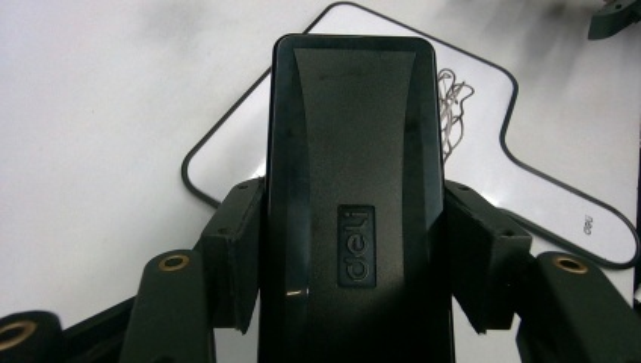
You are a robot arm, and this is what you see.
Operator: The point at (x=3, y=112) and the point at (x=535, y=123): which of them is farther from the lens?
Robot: The point at (x=535, y=123).
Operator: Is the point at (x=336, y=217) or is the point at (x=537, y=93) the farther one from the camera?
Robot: The point at (x=537, y=93).
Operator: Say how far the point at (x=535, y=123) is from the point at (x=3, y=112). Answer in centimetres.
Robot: Approx. 34.8 cm.
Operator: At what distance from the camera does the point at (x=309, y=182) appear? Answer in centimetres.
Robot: Approx. 8.0 cm.
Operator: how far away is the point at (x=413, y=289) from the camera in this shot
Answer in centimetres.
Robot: Approx. 7.4 cm.
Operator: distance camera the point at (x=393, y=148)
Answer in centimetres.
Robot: Approx. 8.3 cm.
